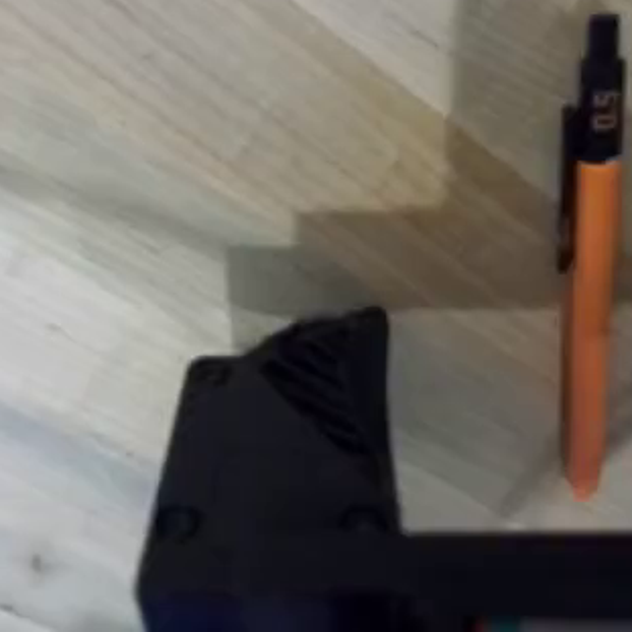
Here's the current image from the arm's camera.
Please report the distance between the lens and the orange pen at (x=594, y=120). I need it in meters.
I'd estimate 0.168 meters.
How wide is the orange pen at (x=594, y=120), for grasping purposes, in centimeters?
I'd say 1.4 centimeters.
